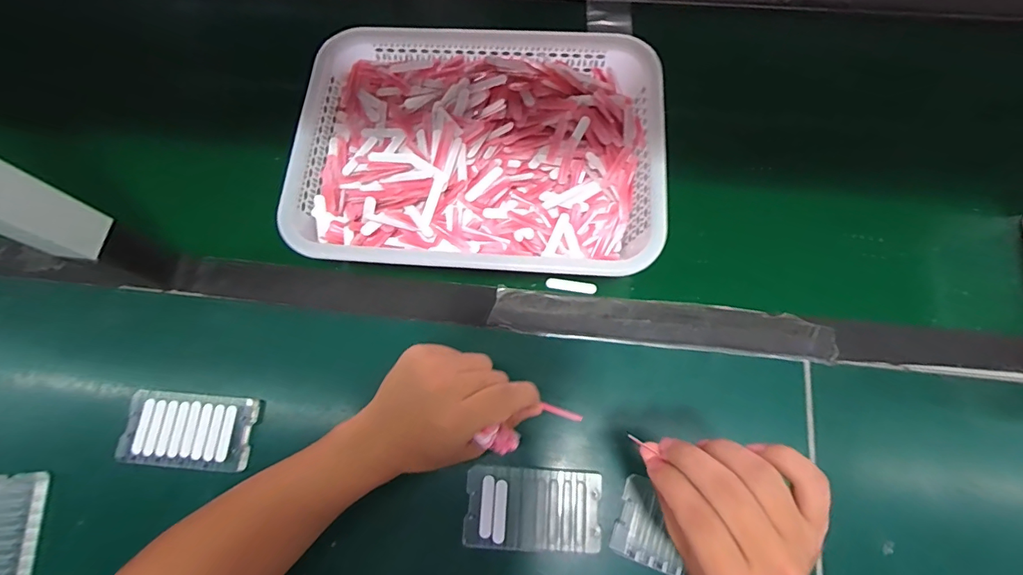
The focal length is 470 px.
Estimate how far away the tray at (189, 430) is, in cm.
45.3
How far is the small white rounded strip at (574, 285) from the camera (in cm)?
49.4
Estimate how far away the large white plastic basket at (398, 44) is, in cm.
49.3
